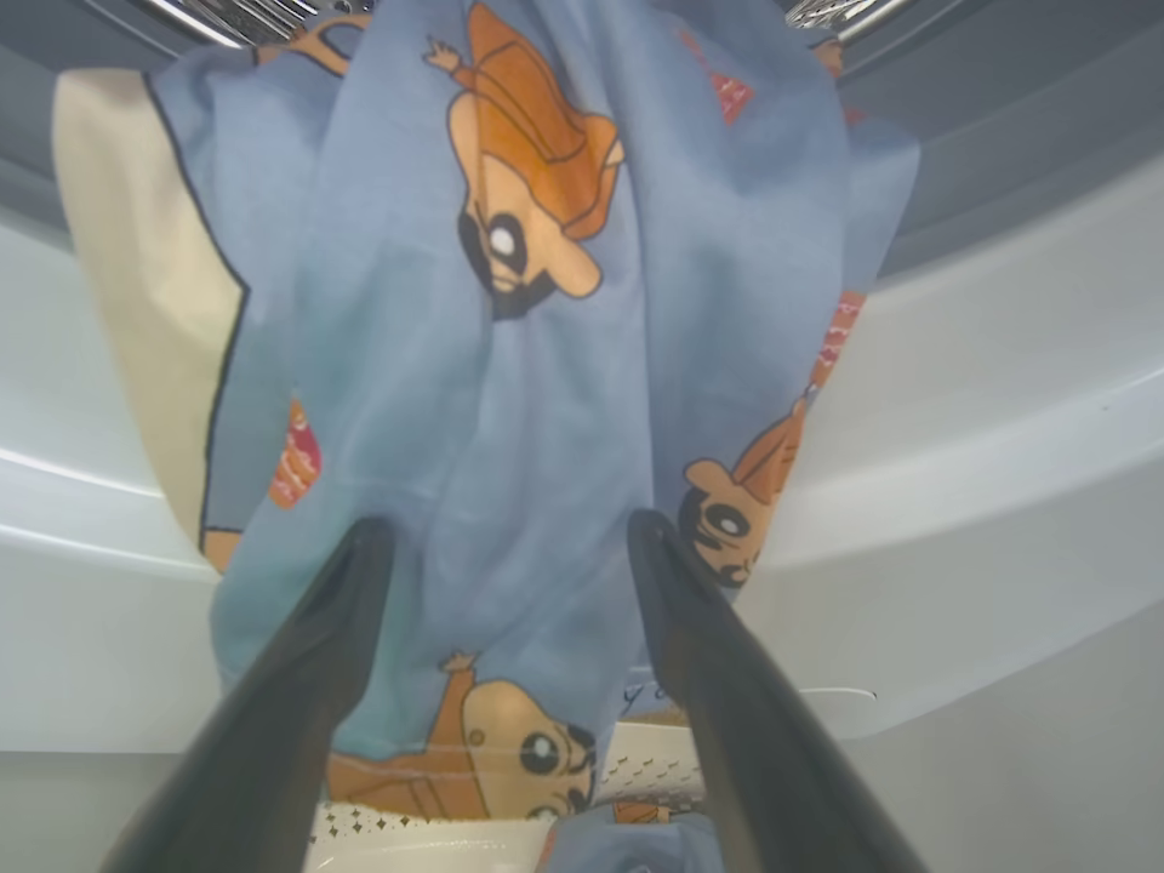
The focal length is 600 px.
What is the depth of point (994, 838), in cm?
39.3
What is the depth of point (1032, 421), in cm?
15.8
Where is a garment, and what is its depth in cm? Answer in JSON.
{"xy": [475, 228], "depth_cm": 9.1}
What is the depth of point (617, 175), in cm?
9.5
